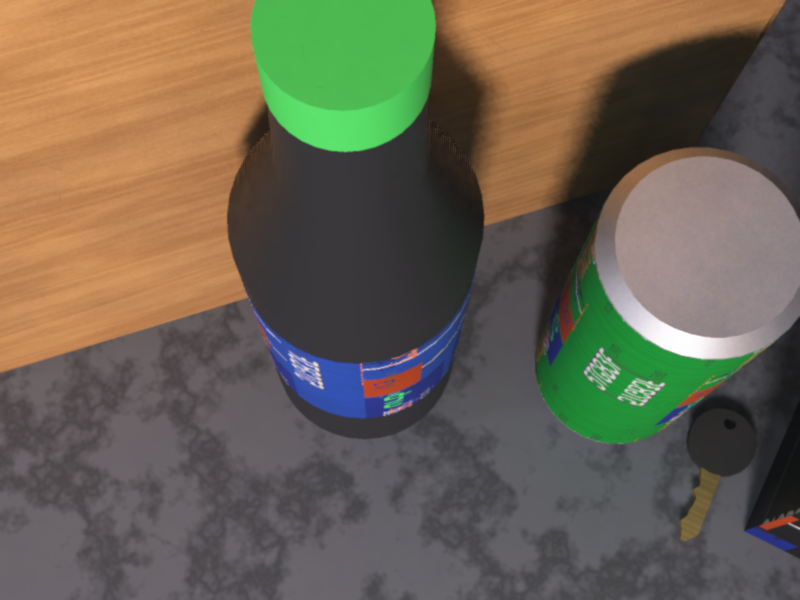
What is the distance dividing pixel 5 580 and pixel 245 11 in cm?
23.4

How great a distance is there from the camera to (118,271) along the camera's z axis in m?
0.366

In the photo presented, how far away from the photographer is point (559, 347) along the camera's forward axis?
0.367 metres

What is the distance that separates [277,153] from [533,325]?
0.678 feet

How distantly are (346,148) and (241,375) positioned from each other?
220 millimetres

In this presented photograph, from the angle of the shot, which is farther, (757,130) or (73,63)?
(757,130)

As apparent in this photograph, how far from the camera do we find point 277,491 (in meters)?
0.413

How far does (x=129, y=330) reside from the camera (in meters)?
0.423

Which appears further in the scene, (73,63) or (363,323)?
(363,323)

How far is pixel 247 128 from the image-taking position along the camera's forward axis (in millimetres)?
302

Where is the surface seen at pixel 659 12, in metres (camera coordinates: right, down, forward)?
(0.065, -0.072, 0.314)

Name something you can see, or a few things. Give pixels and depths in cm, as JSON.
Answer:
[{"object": "can", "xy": [670, 293], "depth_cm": 29.3}, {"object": "key", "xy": [715, 459], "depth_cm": 41.4}]

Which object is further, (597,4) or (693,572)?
(693,572)

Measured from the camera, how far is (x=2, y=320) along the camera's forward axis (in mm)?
375

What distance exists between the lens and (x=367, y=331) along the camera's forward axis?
0.282 metres

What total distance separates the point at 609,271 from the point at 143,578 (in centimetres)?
19.6

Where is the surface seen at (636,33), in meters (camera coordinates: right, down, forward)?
(0.060, -0.068, 0.322)

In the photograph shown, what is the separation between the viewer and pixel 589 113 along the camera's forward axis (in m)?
0.366
